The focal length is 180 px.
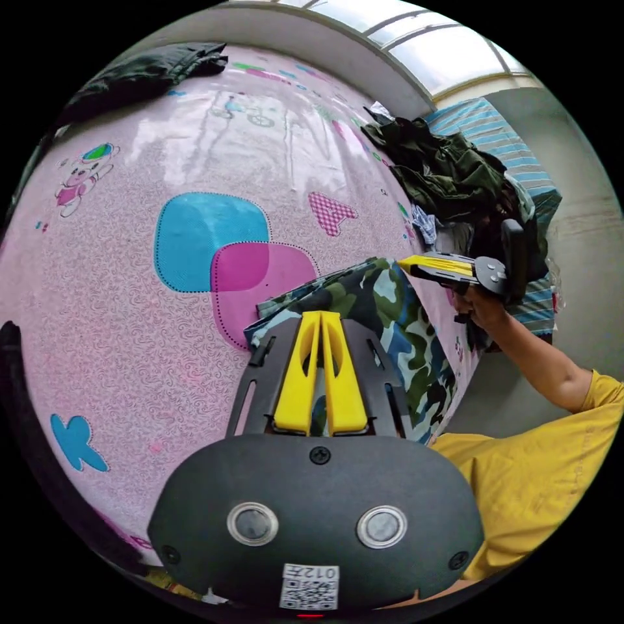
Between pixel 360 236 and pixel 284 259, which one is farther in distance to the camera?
pixel 360 236

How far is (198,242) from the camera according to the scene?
0.190 m

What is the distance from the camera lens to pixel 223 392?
19.0cm

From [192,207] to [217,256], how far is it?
0.275ft

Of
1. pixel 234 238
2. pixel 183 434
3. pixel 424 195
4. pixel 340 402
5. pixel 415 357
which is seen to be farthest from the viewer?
pixel 424 195

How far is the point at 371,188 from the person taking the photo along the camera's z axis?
42.4 centimetres

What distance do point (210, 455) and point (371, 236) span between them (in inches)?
17.09

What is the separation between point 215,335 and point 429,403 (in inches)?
15.91

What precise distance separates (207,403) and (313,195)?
37.7cm

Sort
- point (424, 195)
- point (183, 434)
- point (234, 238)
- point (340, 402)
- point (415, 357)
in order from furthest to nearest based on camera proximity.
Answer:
point (424, 195) → point (415, 357) → point (234, 238) → point (183, 434) → point (340, 402)

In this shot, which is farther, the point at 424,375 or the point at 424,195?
the point at 424,195

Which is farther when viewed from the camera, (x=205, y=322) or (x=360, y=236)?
(x=360, y=236)

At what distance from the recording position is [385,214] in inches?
17.07

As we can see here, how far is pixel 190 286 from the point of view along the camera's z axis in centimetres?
18.2

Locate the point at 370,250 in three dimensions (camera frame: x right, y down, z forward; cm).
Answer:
(12.1, -14.3, 36.5)

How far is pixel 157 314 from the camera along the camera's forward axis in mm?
159

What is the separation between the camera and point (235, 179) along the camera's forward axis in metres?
0.223

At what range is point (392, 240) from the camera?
42.5 cm

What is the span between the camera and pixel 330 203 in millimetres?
325

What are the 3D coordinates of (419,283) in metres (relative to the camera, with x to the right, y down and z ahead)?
(0.312, -0.100, 0.484)

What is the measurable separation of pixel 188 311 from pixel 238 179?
0.219 m

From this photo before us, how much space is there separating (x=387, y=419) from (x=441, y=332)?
0.648 m

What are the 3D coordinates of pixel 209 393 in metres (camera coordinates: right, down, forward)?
(-0.122, 0.088, 0.181)
